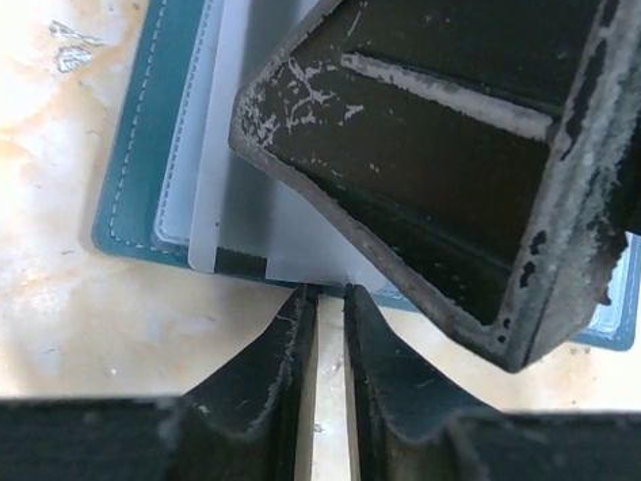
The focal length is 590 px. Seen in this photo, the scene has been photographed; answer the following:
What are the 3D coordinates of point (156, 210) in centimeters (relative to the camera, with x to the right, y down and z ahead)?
(-3.9, -0.7, 14.2)

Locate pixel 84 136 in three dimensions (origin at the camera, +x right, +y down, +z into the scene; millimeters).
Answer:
(-56, -25, 138)

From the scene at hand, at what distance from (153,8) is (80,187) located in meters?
0.048

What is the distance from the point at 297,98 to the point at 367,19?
0.76 inches

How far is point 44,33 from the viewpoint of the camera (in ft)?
0.446

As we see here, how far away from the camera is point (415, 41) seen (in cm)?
7.9

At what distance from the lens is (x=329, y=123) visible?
0.093m

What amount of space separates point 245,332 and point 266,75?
4.7cm

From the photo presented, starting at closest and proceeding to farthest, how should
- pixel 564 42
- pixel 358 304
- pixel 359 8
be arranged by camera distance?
pixel 564 42
pixel 359 8
pixel 358 304

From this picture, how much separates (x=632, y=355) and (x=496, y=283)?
15.5 centimetres

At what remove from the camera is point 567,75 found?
0.201 ft

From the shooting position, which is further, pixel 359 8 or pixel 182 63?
pixel 182 63

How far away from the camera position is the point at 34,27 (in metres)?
0.135

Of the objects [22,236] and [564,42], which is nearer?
[564,42]

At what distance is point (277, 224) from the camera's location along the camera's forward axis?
0.474 feet

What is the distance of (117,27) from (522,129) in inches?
4.49

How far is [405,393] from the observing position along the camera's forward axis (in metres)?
0.080

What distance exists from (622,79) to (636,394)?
0.568 feet

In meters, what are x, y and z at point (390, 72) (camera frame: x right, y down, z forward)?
(0.010, -0.024, 0.081)

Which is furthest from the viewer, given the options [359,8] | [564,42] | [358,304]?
[358,304]

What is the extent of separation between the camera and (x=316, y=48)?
95mm

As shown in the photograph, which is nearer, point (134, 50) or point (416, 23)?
point (416, 23)

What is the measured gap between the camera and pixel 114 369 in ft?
0.456
